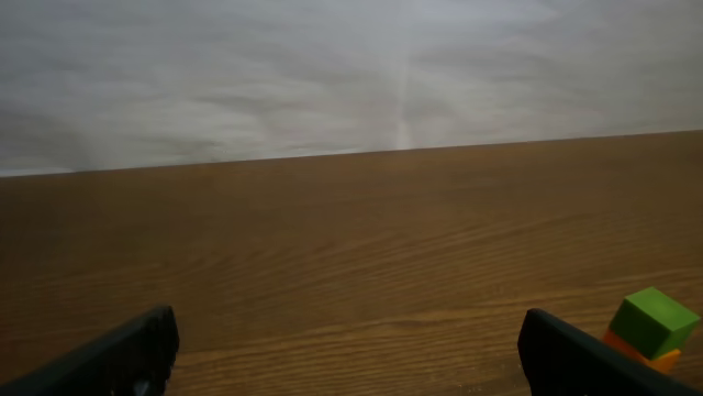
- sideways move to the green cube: right 18.0 cm
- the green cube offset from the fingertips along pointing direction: 8.8 cm
